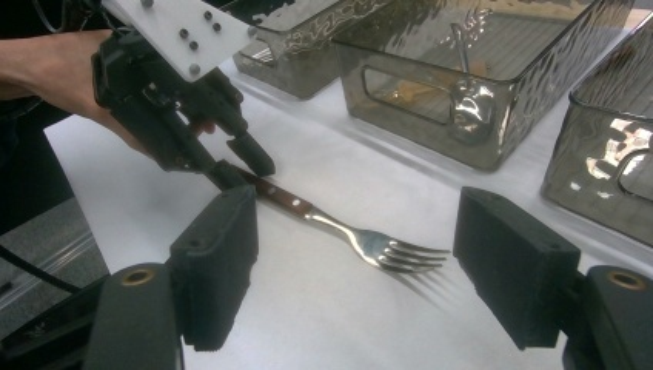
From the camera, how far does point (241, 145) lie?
269 mm

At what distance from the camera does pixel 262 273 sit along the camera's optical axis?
227 millimetres

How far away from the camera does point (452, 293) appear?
0.633 feet

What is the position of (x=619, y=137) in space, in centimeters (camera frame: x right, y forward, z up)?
(14.2, 16.1, 2.3)

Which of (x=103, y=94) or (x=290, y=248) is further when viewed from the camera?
(x=290, y=248)

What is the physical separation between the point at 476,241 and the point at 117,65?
20.8cm

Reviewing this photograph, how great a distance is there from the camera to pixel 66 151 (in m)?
0.392

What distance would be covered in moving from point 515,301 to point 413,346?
119mm

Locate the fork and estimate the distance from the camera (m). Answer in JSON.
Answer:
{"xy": [362, 241], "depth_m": 0.227}

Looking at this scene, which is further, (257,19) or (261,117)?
(257,19)

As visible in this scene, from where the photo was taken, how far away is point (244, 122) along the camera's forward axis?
0.265 metres

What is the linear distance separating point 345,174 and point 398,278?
10.0 centimetres

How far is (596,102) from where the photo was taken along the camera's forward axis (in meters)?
0.215

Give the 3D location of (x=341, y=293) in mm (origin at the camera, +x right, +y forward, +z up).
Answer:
(9, 206, -67)

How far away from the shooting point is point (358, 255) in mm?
222

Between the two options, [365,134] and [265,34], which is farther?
[265,34]

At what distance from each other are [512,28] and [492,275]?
395mm

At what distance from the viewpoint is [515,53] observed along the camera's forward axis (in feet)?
1.127
